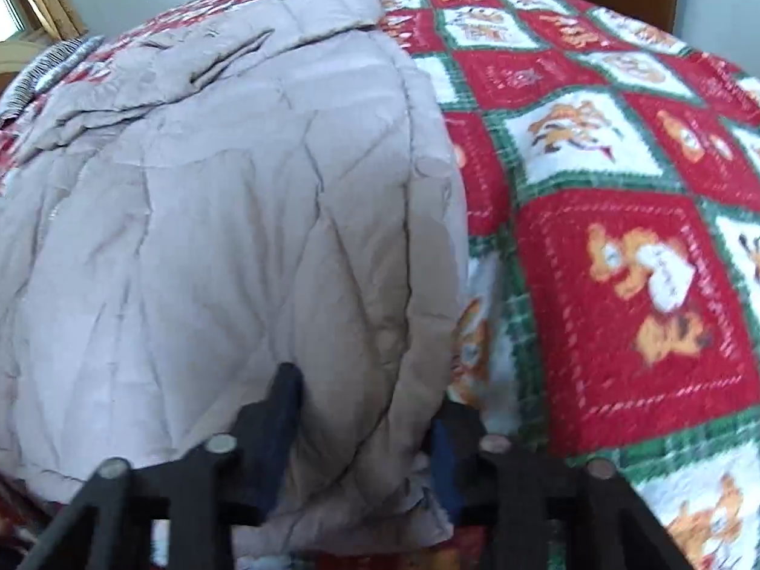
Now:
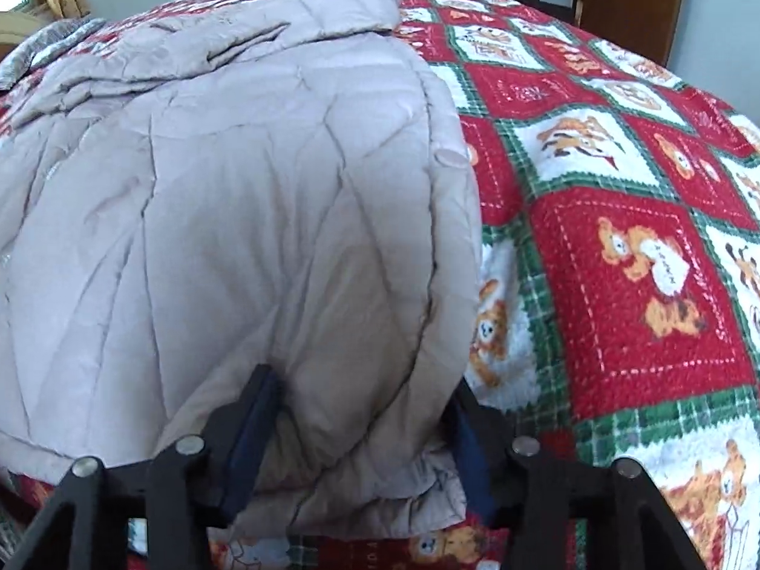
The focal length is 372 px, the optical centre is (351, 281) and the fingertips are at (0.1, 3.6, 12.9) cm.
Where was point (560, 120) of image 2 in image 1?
[553, 107]
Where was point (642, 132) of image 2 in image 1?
[644, 111]
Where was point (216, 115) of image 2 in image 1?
[202, 141]
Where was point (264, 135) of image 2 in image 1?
[247, 159]
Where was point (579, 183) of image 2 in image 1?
[569, 185]
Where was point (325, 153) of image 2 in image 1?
[304, 175]
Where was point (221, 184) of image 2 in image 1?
[208, 216]
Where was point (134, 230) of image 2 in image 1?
[131, 269]
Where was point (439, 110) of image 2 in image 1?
[421, 112]
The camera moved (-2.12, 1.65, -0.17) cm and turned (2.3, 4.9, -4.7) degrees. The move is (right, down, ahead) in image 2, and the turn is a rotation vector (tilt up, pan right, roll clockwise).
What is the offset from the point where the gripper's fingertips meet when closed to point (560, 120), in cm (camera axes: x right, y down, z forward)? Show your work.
In image 1: (553, 107)
Lens distortion: too large to triangulate
Estimated depth ≈ 18.1 cm
Right of the camera ≈ 12.4 cm
Down from the camera ≈ -9.6 cm
Offset = (right, down, depth) - fingertips = (12.4, -9.6, 18.1) - (0.1, 3.6, 12.9) = (12.3, -13.2, 5.2) cm
If I closed now, would that point be between the fingertips? no
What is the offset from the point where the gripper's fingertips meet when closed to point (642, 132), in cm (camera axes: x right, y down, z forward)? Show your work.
In image 1: (644, 111)
Lens distortion: too large to triangulate
Estimated depth ≈ 16.7 cm
Right of the camera ≈ 18.4 cm
Down from the camera ≈ -9.4 cm
Offset = (right, down, depth) - fingertips = (18.4, -9.4, 16.7) - (0.1, 3.6, 12.9) = (18.3, -13.0, 3.8) cm
If I closed now, would that point be between the fingertips? no
